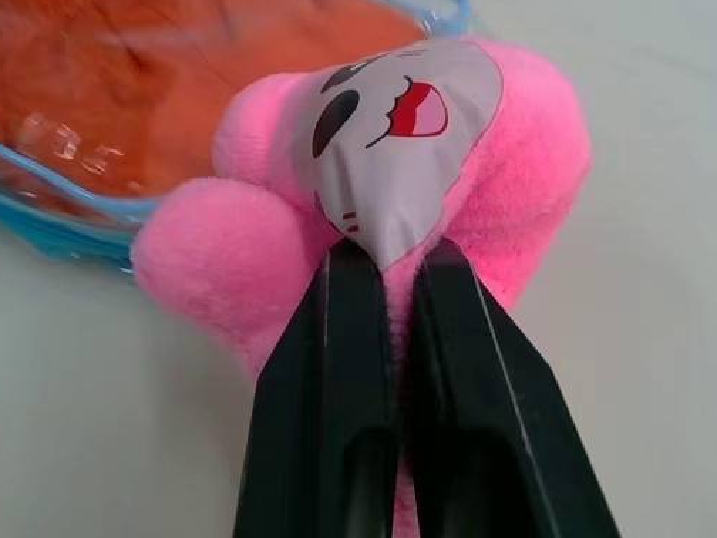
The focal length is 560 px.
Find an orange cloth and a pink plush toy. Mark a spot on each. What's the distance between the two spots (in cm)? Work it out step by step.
Orange cloth: pixel (97, 43), depth ≈ 20.8 cm
Pink plush toy: pixel (454, 138), depth ≈ 8.6 cm
Offset in the image plane ≈ 12.3 cm
Depth offset = 20.8 - 8.6 = 12.2 cm
Straight-line distance = √(offset in the image plane² + depth offset²) = √(12.3² + 12.2²) = 17.3 cm
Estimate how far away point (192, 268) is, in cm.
9.1
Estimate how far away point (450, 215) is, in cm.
8.4
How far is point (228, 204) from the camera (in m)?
0.095
